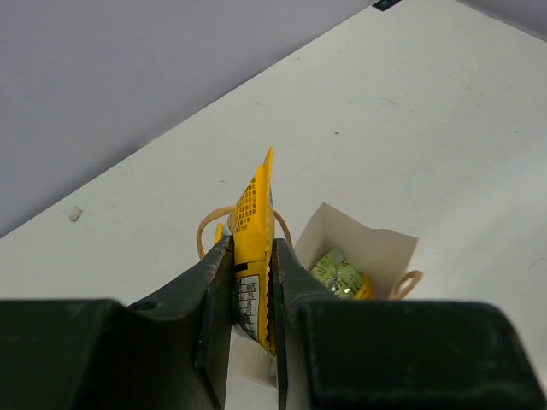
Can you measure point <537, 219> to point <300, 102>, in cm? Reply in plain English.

Approximately 40.0 centimeters.

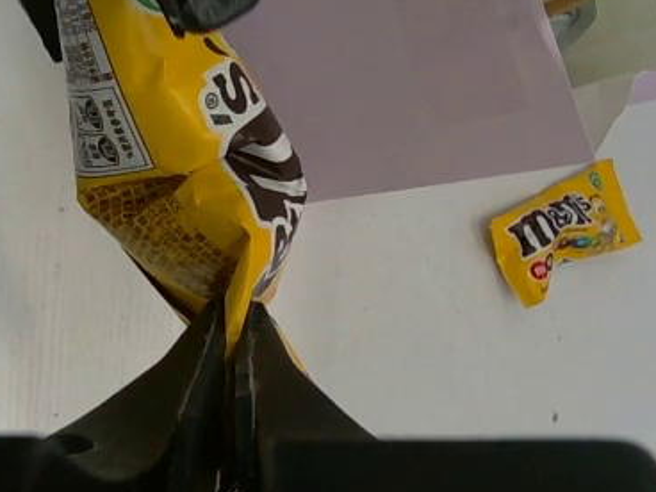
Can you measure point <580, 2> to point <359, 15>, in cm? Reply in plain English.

Approximately 7.6 centimeters.

